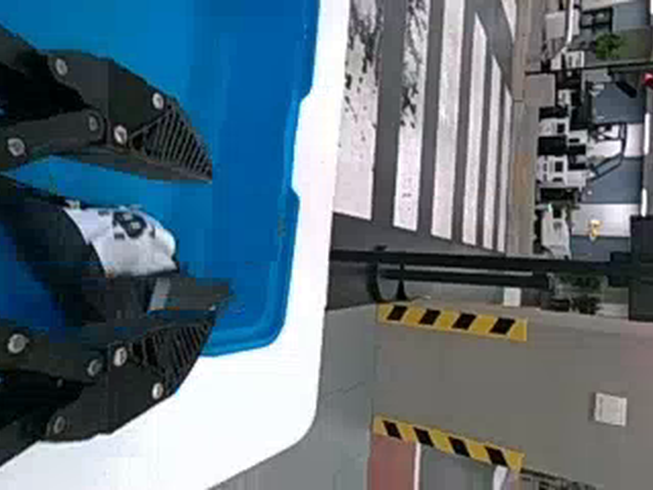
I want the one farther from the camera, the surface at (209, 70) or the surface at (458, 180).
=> Probably the surface at (458, 180).
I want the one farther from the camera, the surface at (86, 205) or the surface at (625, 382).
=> Probably the surface at (625, 382).
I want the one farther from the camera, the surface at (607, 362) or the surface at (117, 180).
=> Probably the surface at (607, 362).
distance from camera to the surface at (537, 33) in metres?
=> Roughly 6.55 meters from the viewpoint.
